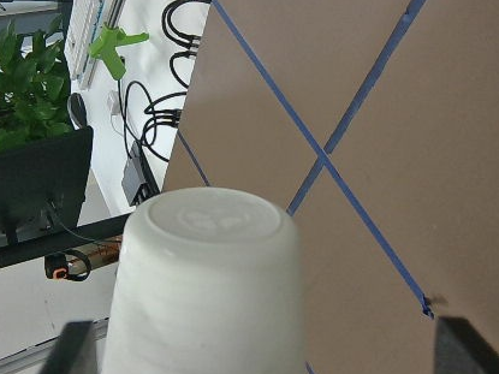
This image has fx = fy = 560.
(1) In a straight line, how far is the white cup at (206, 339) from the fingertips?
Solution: 1.6 centimeters
